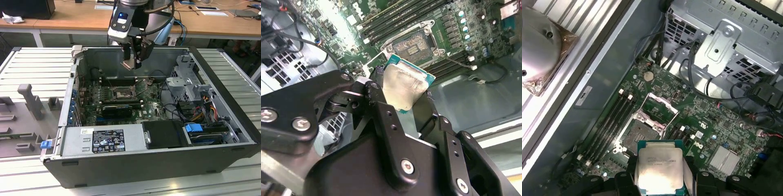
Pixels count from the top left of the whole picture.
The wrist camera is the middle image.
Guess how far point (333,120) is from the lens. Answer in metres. 0.340 m.
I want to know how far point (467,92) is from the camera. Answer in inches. 11.3 in.
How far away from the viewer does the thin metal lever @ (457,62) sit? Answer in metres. 0.300 m.
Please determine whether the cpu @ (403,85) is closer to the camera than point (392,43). Yes.
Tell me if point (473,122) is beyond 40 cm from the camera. No.
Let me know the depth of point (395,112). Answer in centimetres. 9.2 cm.
